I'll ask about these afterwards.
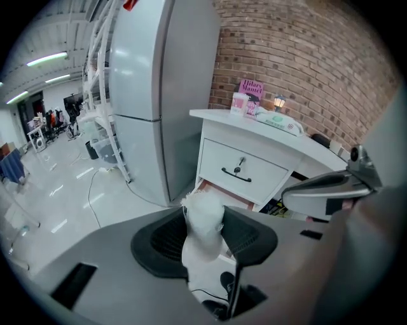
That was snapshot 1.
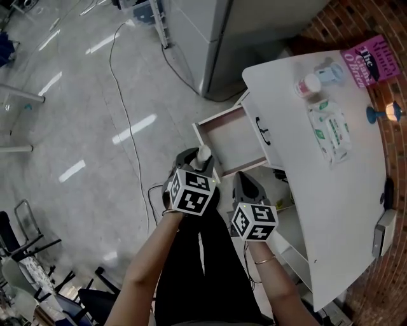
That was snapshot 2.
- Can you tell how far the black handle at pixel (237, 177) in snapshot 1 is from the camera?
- 32.2 cm
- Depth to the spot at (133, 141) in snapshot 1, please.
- 46.2 cm
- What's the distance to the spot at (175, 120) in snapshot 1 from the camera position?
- 44.9 cm
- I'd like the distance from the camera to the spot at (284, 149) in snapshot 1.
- 21.8 cm
